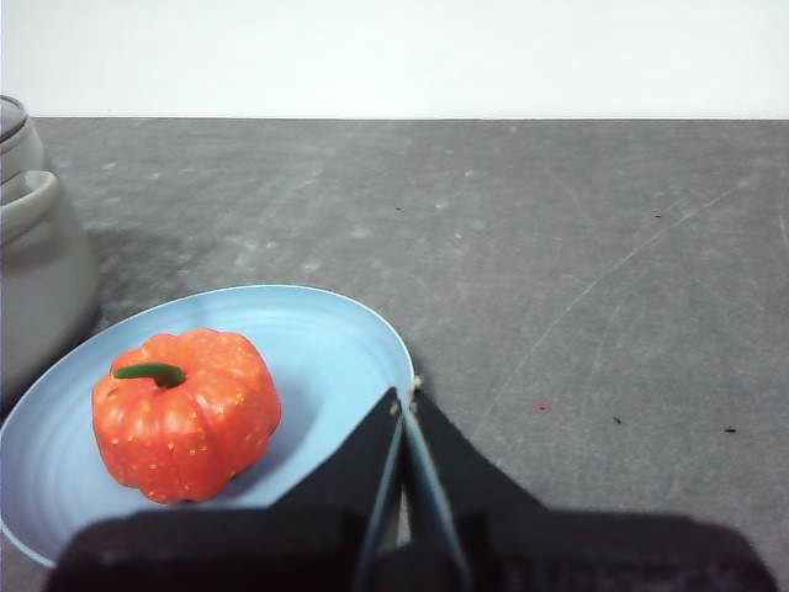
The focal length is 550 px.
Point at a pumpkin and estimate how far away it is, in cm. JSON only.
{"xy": [188, 412], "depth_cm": 22.9}
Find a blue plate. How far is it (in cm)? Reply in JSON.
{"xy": [333, 354], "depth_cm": 33.3}
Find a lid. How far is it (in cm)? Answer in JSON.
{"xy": [12, 111], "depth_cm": 32.8}
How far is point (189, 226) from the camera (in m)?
0.51
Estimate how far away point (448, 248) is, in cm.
44.3
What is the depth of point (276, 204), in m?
0.54
